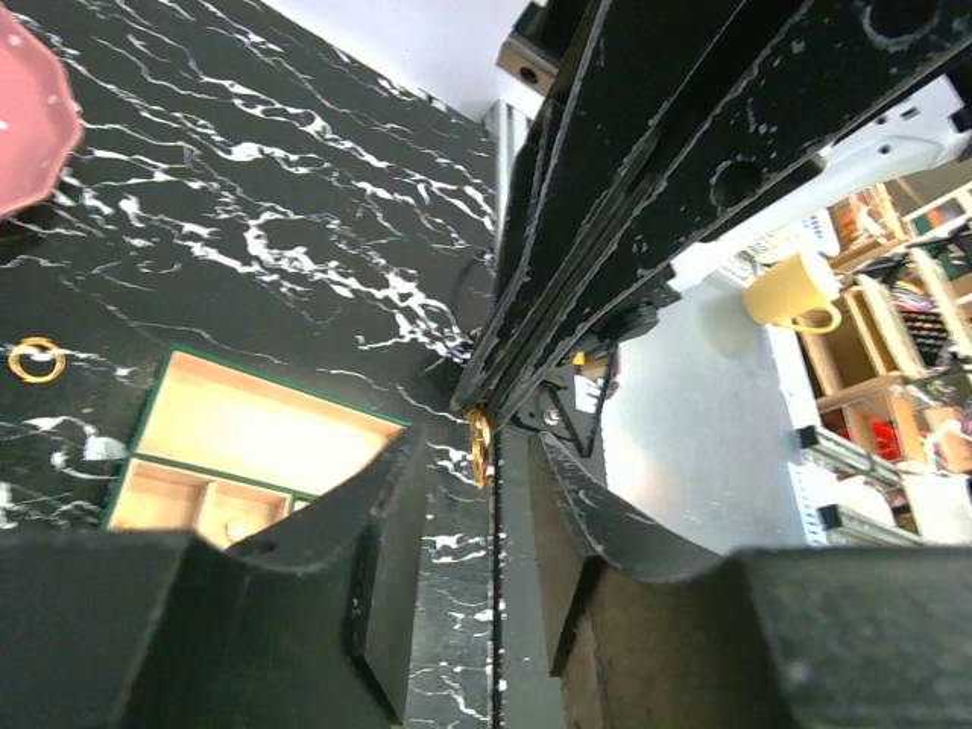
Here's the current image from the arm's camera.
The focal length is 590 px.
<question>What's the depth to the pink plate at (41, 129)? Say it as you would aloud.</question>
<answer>Three hundred forty-five millimetres</answer>
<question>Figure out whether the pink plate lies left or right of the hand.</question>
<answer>Left</answer>
